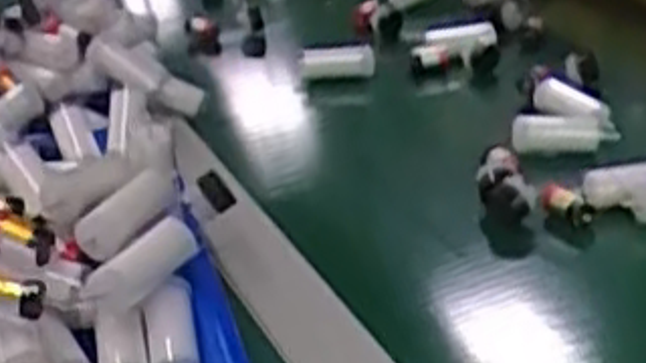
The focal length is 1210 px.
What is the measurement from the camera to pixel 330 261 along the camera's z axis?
1.156m

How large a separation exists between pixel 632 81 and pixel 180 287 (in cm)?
69.0

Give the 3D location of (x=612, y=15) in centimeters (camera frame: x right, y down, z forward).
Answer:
(24.0, -13.8, 100.7)

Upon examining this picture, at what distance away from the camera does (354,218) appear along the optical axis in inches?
43.18

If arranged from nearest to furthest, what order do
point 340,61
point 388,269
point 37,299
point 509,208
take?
point 37,299, point 509,208, point 340,61, point 388,269

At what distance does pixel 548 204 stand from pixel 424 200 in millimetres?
435

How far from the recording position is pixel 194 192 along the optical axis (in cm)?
59.1

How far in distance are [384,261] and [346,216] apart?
0.086 meters

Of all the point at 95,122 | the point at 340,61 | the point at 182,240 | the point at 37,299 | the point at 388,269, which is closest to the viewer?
the point at 37,299

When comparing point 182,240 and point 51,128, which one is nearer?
point 182,240

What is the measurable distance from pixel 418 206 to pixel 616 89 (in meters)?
0.215

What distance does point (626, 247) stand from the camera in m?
0.631

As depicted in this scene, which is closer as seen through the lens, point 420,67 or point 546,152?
point 546,152

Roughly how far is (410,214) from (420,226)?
0.021 m

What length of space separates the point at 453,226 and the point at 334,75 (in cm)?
30.3

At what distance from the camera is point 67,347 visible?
47.9 cm

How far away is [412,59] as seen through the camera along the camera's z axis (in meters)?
0.851

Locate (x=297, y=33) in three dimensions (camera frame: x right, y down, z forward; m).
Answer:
(-0.021, -0.123, 1.016)

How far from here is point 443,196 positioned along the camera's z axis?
1.054 m

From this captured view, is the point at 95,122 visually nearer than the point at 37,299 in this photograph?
No

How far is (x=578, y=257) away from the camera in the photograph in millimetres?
623

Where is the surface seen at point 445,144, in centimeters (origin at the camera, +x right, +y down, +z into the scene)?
(9.6, -2.9, 95.4)

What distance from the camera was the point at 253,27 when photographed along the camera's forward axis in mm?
973
